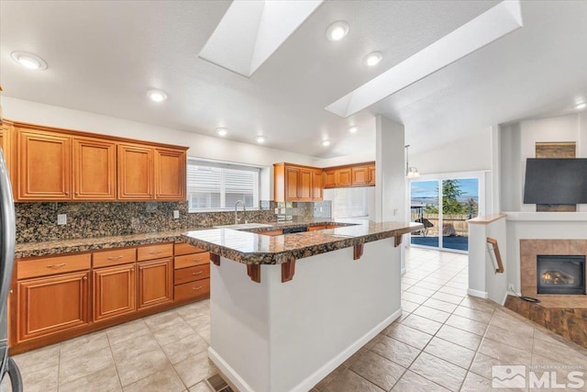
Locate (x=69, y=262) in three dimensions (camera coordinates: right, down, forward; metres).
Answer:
(-2.21, 0.65, 2.37)

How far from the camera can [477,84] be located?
3.12 metres

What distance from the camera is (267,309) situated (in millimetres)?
1522

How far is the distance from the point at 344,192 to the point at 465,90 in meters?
2.86

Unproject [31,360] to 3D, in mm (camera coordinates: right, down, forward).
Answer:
(-2269, 1422, 2084)

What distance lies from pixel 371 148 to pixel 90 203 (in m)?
5.10

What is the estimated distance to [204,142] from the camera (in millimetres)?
3936

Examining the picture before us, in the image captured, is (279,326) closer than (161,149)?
Yes

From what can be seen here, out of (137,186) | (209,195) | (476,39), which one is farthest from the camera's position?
(209,195)

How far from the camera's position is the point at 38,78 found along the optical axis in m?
2.24

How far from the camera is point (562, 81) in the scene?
10.7ft

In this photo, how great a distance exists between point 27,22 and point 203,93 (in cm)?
133

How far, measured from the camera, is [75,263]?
2398 mm

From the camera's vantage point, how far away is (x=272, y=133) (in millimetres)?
4098

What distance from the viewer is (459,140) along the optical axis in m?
6.03

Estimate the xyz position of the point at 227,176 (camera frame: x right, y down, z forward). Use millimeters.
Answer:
(-1196, -351, 4387)

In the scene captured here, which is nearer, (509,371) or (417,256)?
(509,371)

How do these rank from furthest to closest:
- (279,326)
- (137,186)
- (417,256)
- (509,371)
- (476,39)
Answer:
(417,256) > (137,186) > (476,39) > (509,371) > (279,326)

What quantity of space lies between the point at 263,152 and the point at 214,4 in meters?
3.16

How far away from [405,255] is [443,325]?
369cm

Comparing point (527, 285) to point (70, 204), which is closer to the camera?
point (70, 204)

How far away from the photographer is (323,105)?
3.23 m

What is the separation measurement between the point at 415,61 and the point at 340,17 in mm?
1453
